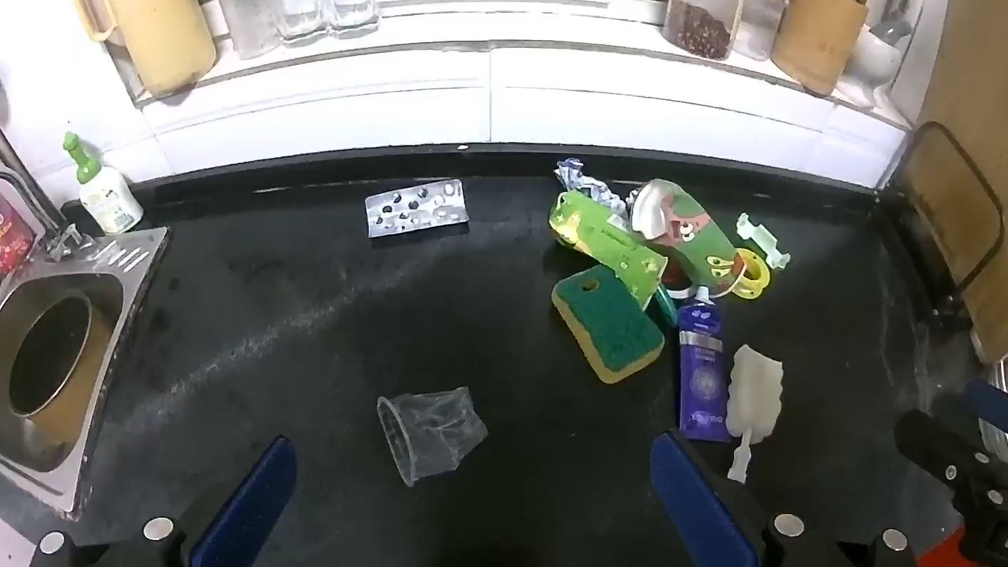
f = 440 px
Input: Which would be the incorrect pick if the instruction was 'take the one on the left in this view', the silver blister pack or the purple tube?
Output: The purple tube.
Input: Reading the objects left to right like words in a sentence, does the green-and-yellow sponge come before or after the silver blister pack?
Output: After.
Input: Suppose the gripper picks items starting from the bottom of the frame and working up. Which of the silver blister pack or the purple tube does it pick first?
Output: The purple tube.
